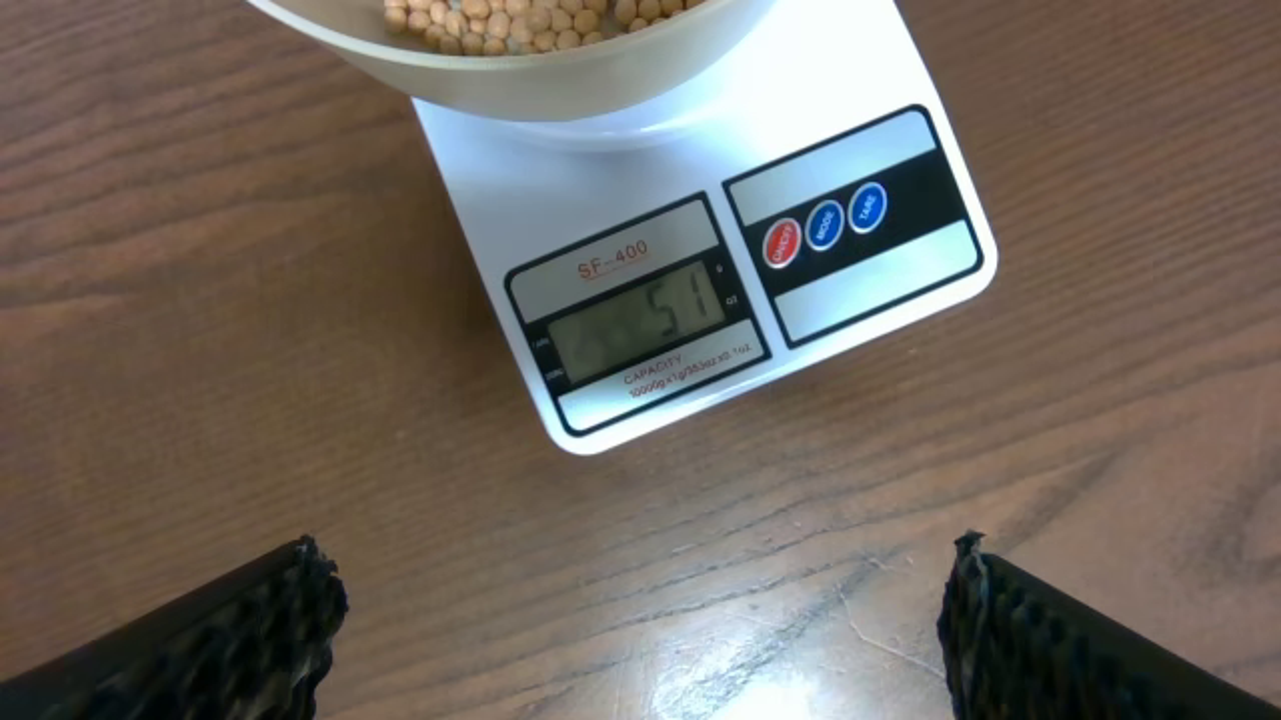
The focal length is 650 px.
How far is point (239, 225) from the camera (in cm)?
22.4
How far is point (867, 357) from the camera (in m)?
0.214
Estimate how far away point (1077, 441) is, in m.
0.209
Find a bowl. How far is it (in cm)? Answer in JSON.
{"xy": [589, 81], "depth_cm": 13.2}
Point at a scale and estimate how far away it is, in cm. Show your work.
Position in the image: (723, 229)
Opposite edges: (485, 285), (940, 103)
Apparent size = sqrt((940 - 485)**2 + (285 - 103)**2) = 490 px
True size ~ 15.0 cm
Distance from the camera = focal length * true size / apparent size = 650 * 15.0 / 490 = 19.9 cm
